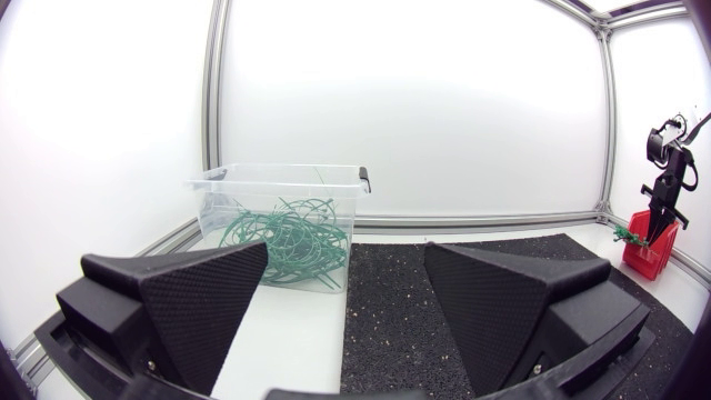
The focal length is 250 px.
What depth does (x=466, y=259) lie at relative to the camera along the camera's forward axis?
0.07 meters

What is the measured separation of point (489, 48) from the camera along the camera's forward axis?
0.53m

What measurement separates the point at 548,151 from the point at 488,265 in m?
0.79

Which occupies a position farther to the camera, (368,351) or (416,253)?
(416,253)

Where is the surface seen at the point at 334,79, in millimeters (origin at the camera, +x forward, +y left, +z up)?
(576, 25, 247)

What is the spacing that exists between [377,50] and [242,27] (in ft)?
1.21

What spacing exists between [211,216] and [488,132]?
659 mm

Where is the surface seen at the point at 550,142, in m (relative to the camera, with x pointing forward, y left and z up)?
(0.578, -0.631, 0.118)

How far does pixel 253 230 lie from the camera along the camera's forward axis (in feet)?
1.12

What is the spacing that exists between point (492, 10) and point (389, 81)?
40.5cm

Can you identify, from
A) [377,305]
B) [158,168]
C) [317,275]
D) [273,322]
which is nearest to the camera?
[273,322]

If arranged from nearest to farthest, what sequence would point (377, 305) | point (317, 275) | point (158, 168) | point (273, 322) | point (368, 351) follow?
point (368, 351), point (273, 322), point (377, 305), point (317, 275), point (158, 168)

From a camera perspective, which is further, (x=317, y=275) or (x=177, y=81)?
(x=177, y=81)

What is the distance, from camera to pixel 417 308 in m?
0.31

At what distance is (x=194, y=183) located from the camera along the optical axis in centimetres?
32.8

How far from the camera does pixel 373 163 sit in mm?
616

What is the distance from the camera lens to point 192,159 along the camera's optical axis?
537 mm

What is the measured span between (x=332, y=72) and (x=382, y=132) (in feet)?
0.63

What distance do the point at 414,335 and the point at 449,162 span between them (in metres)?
0.46

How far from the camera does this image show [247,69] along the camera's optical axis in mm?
577

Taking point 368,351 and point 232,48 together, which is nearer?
point 368,351

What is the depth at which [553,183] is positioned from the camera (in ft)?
1.98

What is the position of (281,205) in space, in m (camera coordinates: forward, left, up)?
(0.321, 0.083, -0.031)
